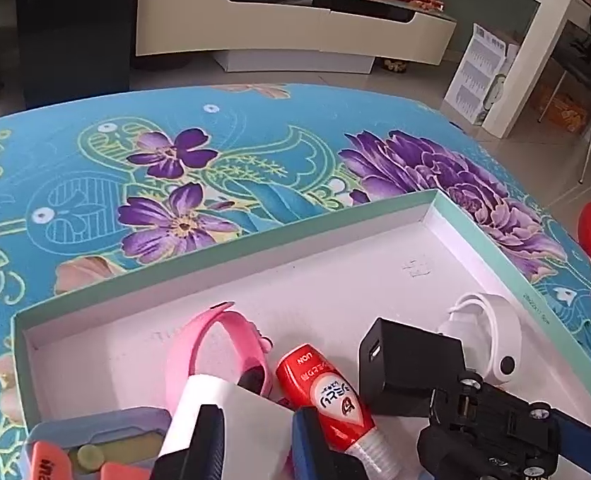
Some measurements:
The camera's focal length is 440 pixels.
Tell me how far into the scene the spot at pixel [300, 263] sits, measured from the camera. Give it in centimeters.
26.5 centimeters
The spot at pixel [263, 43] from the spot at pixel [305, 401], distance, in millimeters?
1361 millimeters
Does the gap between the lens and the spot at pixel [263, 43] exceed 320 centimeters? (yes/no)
no
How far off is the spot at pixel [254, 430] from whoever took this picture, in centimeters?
13.8 centimeters
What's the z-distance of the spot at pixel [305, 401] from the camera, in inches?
7.3 inches
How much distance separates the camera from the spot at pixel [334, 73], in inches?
64.0 inches
